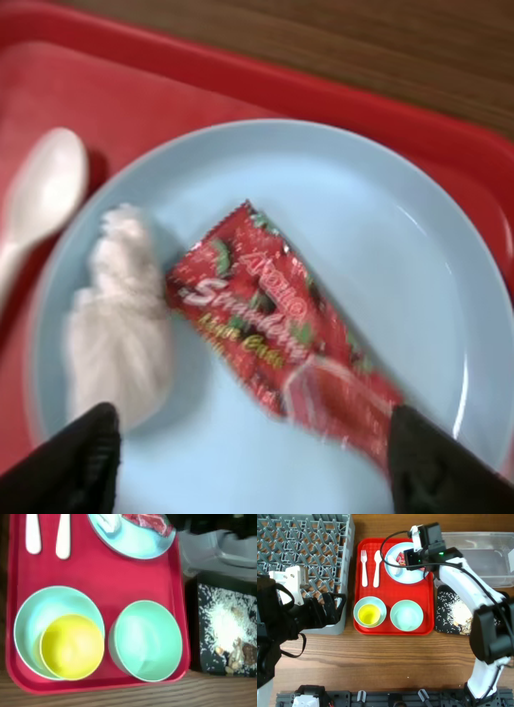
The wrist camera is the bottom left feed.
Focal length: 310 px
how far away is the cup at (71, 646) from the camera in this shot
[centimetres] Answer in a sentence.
The cup at (71, 646) lies at roughly 36 cm from the camera.

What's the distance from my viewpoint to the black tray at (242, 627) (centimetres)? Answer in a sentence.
The distance from the camera to the black tray at (242, 627) is 61 cm.

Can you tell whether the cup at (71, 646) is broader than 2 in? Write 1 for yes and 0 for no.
1

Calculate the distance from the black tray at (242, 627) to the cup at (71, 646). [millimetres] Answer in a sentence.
From the black tray at (242, 627) to the cup at (71, 646) it is 394 mm.

